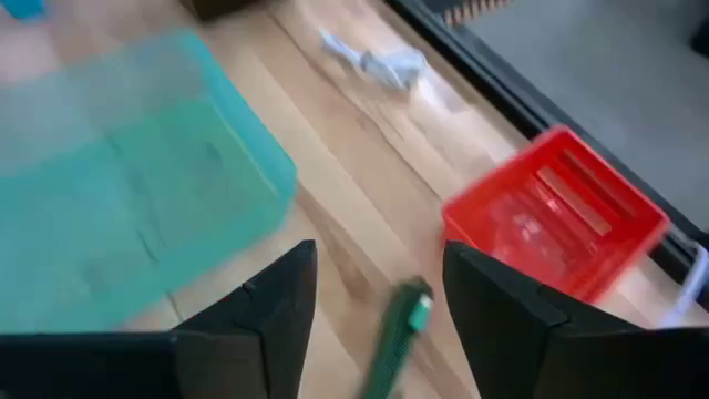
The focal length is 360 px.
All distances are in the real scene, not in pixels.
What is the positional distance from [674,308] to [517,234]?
0.135 meters

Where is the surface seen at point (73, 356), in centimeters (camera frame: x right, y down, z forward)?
(-2.6, 1.5, 3.4)

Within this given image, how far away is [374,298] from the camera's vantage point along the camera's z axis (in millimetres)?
284

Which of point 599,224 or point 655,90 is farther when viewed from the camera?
point 655,90

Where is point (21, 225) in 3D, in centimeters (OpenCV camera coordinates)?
(-25.8, 2.3, 28.0)

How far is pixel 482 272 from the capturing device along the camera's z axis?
0.083 m

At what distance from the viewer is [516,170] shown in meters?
0.305

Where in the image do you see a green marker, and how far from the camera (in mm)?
(400, 331), 263 mm

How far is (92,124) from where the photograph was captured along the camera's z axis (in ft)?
1.053

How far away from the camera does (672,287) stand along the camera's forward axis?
31.1 cm

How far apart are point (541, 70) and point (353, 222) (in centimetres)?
179.7

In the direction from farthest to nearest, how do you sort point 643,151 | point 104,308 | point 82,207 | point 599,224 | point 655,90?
point 655,90
point 643,151
point 599,224
point 82,207
point 104,308

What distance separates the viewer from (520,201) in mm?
334

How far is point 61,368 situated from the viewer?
0.111ft

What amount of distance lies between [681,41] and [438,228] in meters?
2.492

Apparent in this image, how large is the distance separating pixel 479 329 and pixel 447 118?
322 mm

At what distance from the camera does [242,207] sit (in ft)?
1.009

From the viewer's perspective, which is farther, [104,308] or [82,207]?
[82,207]
